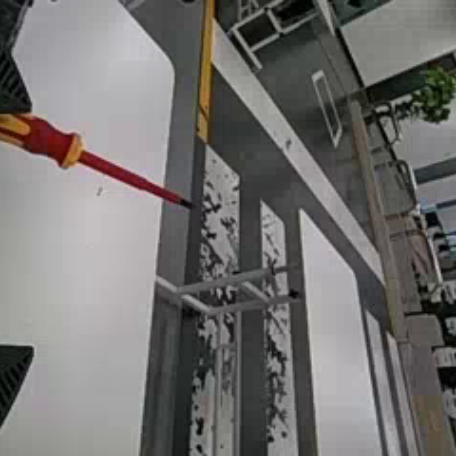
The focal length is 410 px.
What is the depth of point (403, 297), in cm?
620.8
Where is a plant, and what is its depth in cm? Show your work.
Pixel: (426, 107)
Opposite edges: (420, 118), (434, 69)
Size in the image = sqrt((434 - 420)^2 + (118 - 69)^2) = 51 px
Physical size ≈ 88.0 cm
Distance from the camera = focal length * physical size / size in the image = 410 * 88.0 / 51 = 707.5 cm
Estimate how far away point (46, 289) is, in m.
0.497
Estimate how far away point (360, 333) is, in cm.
155.8
